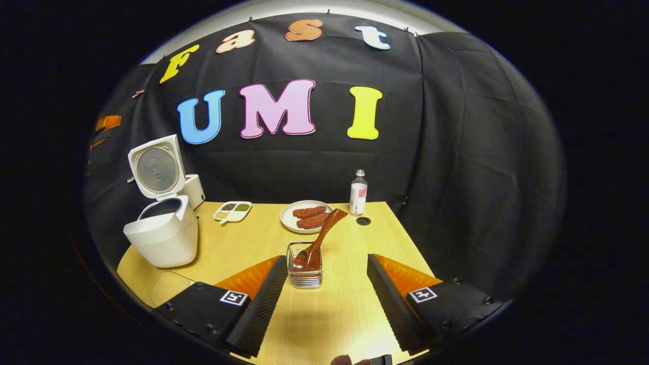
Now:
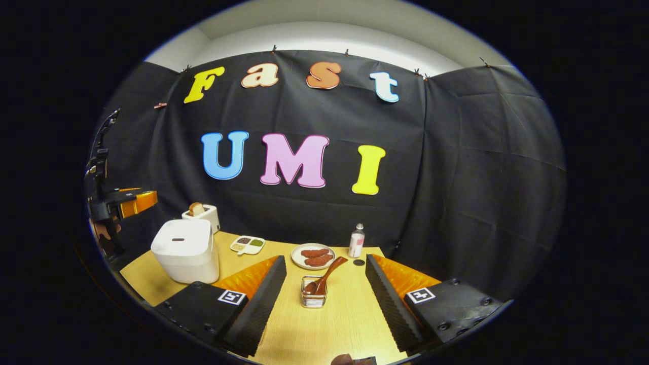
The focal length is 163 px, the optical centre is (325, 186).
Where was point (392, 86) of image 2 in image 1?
[381, 37]
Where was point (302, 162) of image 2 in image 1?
[286, 108]
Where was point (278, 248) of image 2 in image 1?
[266, 210]
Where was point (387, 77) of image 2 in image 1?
[375, 30]
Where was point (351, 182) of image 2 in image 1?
[345, 126]
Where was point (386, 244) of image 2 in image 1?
[392, 200]
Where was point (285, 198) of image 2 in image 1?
[271, 152]
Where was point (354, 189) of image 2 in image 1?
[349, 134]
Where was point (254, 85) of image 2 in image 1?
[229, 49]
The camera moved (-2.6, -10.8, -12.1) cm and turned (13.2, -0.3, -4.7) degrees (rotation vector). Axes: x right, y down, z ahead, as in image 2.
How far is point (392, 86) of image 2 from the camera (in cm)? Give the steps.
Match in image 1: (381, 37)
Lens distortion: too large to triangulate
Estimated depth ≈ 82.7 cm
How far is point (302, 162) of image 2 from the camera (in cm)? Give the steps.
Match in image 1: (286, 108)
Lens distortion: too large to triangulate
Estimated depth ≈ 83.7 cm
